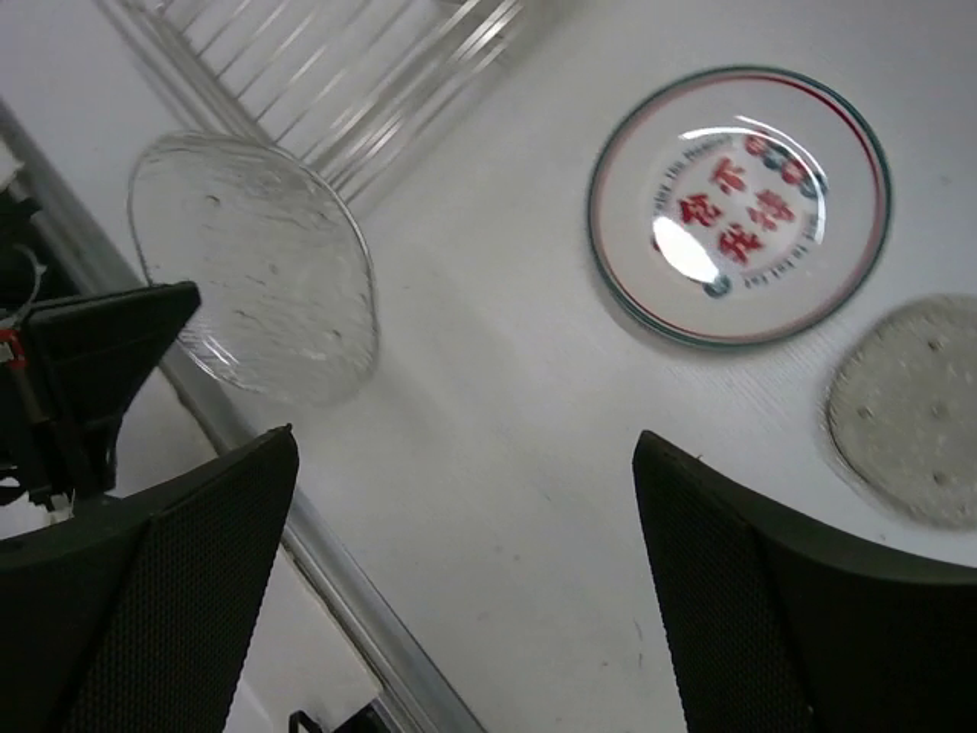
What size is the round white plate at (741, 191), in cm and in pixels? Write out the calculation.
Real size ≈ 19.7 cm
Edges: (590, 206), (889, 206)
Apparent size = 889 - 590 = 299 px
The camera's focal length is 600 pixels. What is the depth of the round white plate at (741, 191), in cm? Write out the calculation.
Depth = focal length · real size / apparent size = 600 · 19.7 / 299 = 39.5 cm
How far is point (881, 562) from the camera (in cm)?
7.0
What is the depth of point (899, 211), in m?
0.418
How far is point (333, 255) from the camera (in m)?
0.291
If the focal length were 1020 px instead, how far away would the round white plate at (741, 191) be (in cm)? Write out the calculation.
Depth = focal length · real size / apparent size = 1020 · 19.7 / 299 = 67.2 cm
